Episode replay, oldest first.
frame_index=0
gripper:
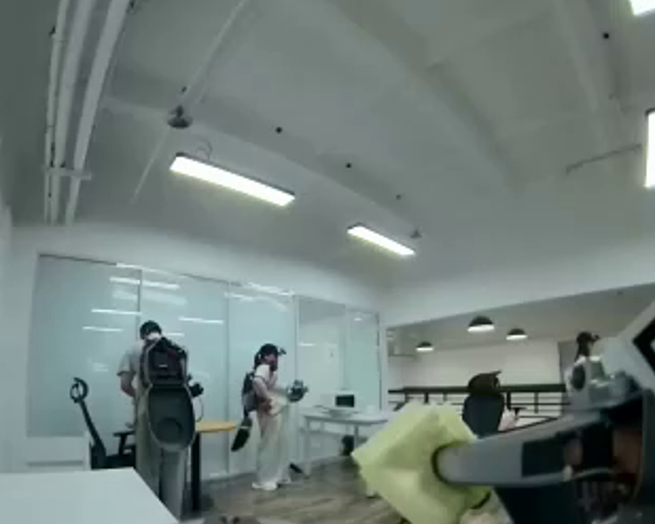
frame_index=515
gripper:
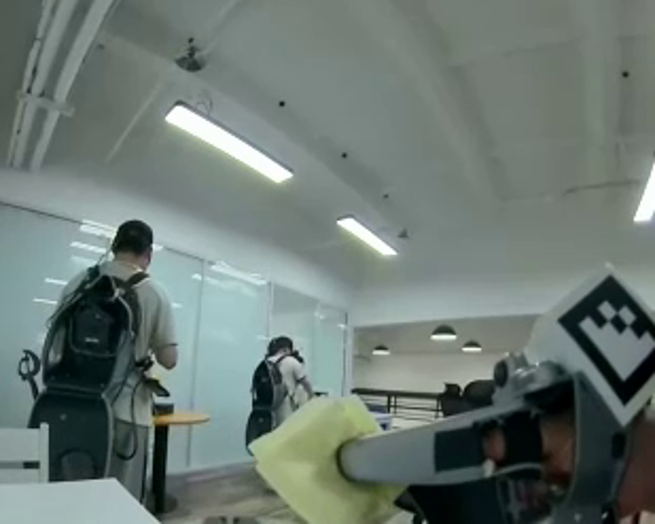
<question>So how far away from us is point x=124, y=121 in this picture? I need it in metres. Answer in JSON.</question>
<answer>{"result_m": 2.63}</answer>
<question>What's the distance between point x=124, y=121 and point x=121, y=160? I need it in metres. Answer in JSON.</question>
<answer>{"result_m": 0.37}</answer>
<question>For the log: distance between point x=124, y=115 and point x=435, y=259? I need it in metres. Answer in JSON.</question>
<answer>{"result_m": 4.68}</answer>
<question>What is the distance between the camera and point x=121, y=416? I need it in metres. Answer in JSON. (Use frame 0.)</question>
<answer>{"result_m": 2.22}</answer>
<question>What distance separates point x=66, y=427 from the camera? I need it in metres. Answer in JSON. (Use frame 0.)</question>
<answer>{"result_m": 1.83}</answer>
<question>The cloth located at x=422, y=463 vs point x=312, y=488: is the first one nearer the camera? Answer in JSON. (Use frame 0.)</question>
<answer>{"result": true}</answer>
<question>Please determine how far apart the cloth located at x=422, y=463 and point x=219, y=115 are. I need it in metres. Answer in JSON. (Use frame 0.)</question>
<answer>{"result_m": 3.23}</answer>
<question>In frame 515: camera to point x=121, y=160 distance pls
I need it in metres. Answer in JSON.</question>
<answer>{"result_m": 2.65}</answer>
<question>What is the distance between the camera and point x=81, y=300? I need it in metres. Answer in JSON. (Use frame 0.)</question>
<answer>{"result_m": 2.33}</answer>
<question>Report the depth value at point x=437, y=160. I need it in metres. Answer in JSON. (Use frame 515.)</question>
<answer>{"result_m": 3.85}</answer>
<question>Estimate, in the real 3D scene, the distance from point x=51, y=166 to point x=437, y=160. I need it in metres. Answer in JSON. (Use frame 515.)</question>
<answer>{"result_m": 3.85}</answer>
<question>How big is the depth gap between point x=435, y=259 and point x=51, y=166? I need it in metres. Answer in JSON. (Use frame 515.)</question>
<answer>{"result_m": 3.31}</answer>
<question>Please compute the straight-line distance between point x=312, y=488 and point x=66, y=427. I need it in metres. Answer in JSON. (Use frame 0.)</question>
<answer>{"result_m": 2.42}</answer>
